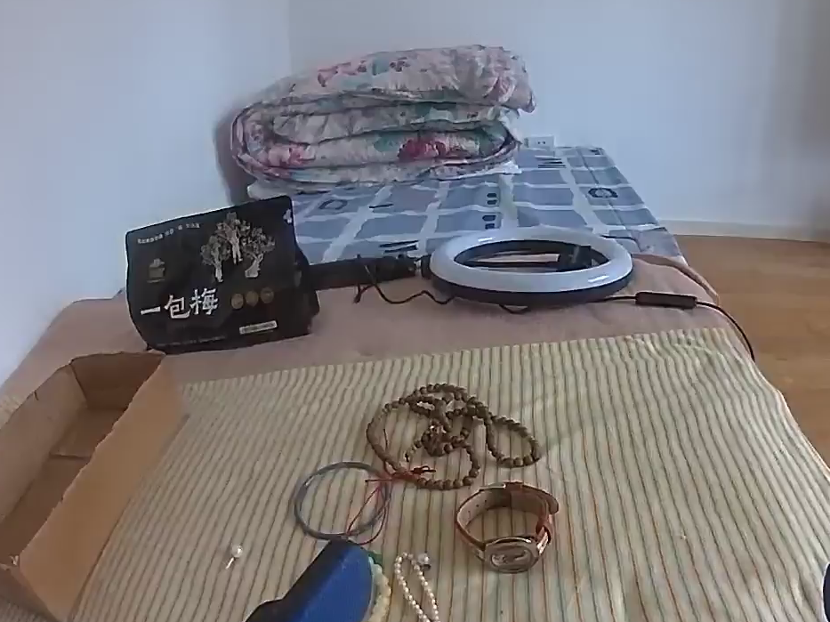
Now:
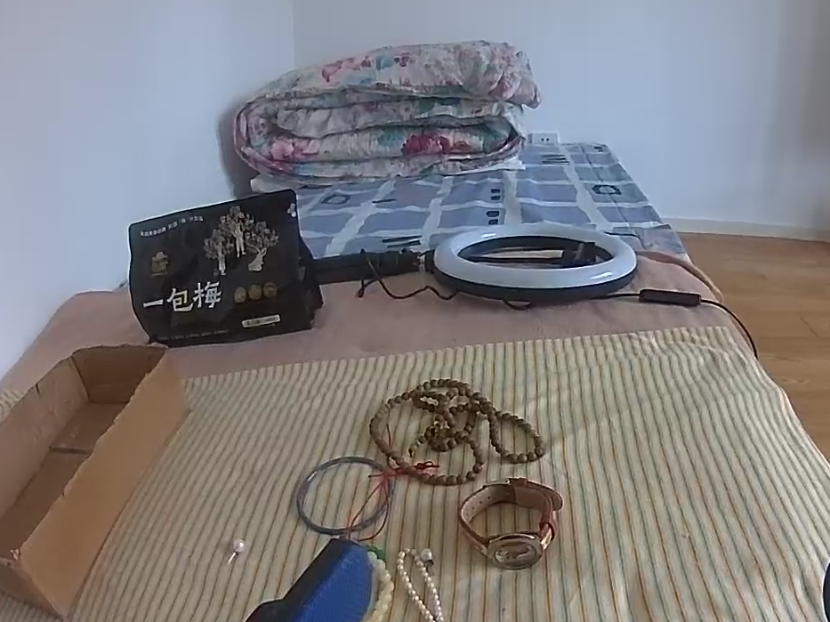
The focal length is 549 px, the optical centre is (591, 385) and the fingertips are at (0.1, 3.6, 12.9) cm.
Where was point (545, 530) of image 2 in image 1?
[541, 534]
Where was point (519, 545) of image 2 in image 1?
[516, 548]
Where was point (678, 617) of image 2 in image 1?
[676, 621]
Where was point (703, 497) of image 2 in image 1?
[700, 501]
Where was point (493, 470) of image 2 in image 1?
[489, 474]
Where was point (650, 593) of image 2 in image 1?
[648, 597]
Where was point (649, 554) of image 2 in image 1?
[647, 558]
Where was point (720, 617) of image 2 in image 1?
[717, 620]
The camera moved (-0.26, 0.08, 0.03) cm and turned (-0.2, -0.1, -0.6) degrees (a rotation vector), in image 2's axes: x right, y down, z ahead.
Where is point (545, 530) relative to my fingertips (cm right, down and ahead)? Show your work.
Match in image 1: (541, 534)
Lens distortion: small
Without the rotation = (541, 534) rotated by (0.2, 0.1, 0.6) degrees = (540, 531)
Disparity in x = 540 - 545 = -5 px, too small to triangulate
Estimated depth: about 31.6 cm
Right of the camera: about -2.8 cm
Down from the camera: about 8.6 cm
Offset = (right, down, depth) - fingertips = (-2.8, 8.6, 31.6) - (0.1, 3.6, 12.9) = (-2.9, 5.0, 18.7) cm
Would the fingertips close on that exact spot? no
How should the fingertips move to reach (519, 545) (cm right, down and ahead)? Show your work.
Match in image 1: (516, 548)
Lens distortion: small
Without the rotation = (516, 548) rotated by (0.2, 0.1, 0.6) degrees = (515, 545)
Disparity in x = 515 - 519 = -4 px, too small to triangulate
Estimated depth: about 30.8 cm
Right of the camera: about -4.2 cm
Down from the camera: about 9.3 cm
Offset = (right, down, depth) - fingertips = (-4.2, 9.3, 30.8) - (0.1, 3.6, 12.9) = (-4.3, 5.7, 17.9) cm
Would the fingertips close on that exact spot? no
